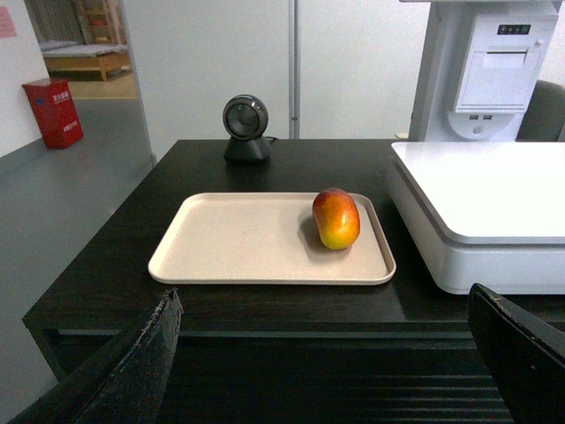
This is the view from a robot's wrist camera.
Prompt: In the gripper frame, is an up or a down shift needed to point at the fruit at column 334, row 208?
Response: Down.

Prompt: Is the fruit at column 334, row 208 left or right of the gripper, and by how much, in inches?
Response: 1.9 inches to the right.

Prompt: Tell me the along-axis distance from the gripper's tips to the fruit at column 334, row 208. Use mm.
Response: Roughly 331 millimeters.

